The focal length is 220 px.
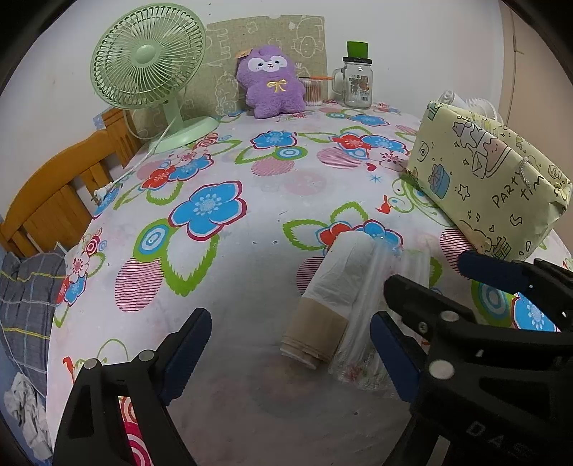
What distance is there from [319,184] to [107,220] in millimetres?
286

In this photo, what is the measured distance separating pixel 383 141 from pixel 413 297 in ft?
1.007

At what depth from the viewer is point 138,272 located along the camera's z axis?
166 millimetres

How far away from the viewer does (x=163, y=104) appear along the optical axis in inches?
13.34

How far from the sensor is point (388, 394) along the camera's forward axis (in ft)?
0.312

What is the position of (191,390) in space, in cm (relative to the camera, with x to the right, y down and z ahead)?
(-5.9, 8.4, 10.4)

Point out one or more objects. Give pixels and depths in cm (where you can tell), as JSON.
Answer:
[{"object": "purple plush toy", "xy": [270, 84], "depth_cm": 37.7}, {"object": "wooden chair", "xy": [61, 190]}, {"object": "glass mug jar", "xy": [356, 88]}, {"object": "cotton-swab box", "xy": [313, 91], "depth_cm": 44.8}, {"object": "green desk fan", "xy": [150, 72]}]

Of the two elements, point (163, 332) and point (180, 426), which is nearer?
point (180, 426)

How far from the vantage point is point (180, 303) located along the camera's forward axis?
14.5 centimetres

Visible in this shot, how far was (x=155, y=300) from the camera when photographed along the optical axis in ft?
0.482

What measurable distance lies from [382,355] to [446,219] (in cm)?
16.6

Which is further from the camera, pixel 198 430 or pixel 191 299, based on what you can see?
pixel 191 299

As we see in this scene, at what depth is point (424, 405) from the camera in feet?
0.136

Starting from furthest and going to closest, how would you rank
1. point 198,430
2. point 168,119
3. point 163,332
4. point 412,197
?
point 168,119 > point 412,197 > point 163,332 > point 198,430

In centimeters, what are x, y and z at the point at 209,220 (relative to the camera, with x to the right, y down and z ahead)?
(-7.6, -2.8, 20.1)

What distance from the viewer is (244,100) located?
19.32 inches

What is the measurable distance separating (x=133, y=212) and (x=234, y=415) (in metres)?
0.258

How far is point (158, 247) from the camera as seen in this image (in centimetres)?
18.4
